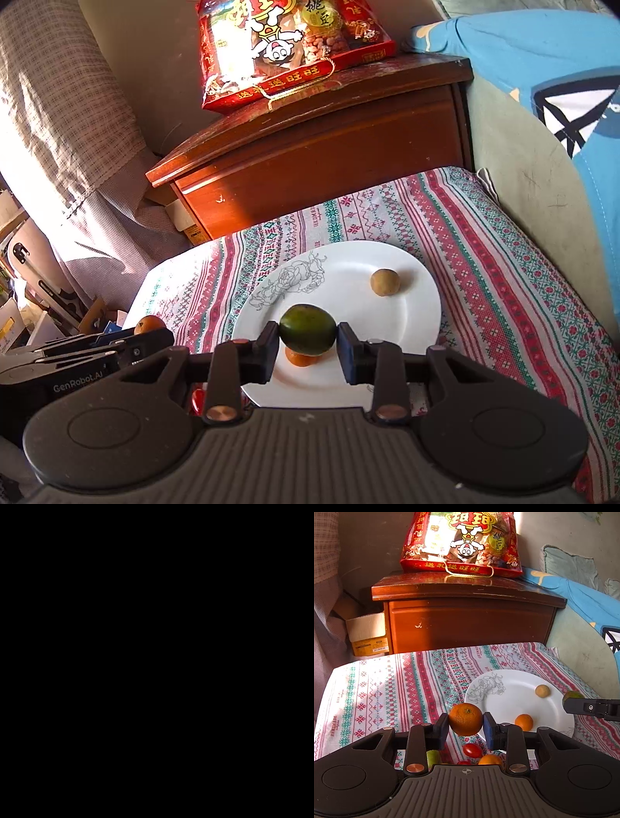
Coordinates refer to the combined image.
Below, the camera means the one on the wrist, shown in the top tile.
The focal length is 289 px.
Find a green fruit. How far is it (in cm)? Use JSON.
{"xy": [307, 329], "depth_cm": 13.5}
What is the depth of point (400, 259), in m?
0.279
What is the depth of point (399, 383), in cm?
6.9
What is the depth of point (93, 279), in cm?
57.6
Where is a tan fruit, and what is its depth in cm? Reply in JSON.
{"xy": [384, 281], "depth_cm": 24.8}
